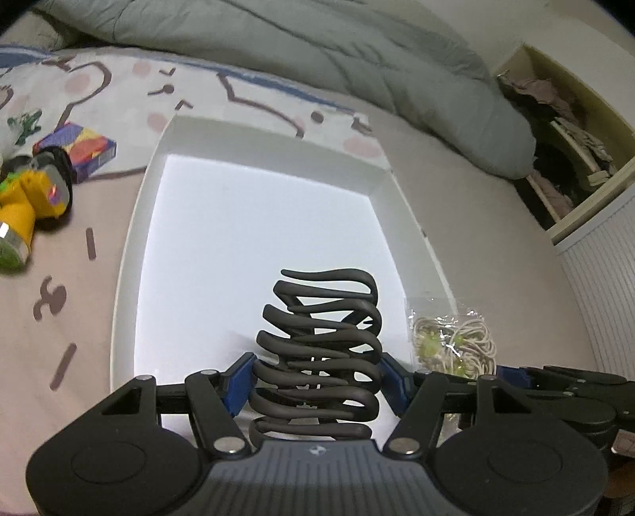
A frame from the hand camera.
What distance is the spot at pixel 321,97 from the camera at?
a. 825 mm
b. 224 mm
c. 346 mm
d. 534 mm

d

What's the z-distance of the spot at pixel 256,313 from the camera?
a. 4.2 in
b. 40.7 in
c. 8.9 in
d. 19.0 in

c

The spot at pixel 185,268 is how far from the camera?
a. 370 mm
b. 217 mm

b

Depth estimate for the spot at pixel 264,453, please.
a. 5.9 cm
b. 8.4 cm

a

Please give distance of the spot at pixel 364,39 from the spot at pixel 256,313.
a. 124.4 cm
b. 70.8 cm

b

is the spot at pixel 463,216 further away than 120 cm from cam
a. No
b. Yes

a

